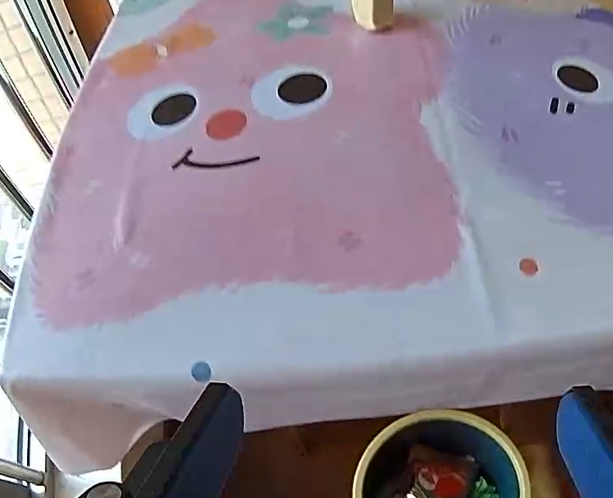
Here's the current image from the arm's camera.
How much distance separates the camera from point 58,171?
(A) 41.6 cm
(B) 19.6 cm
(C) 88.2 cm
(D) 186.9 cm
A

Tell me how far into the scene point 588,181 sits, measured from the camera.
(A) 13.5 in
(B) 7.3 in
A

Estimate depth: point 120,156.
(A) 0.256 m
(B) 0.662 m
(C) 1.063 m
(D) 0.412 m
D

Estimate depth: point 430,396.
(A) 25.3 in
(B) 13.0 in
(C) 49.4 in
B

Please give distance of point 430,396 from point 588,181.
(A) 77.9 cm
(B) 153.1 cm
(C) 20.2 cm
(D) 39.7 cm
C

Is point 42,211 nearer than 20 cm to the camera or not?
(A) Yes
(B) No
B

